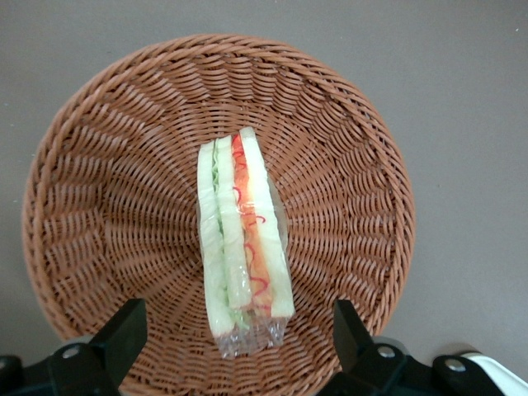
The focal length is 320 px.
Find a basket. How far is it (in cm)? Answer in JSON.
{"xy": [110, 227], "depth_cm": 27.4}
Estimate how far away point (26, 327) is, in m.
0.29
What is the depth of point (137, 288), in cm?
28.1
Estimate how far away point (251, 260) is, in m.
0.19
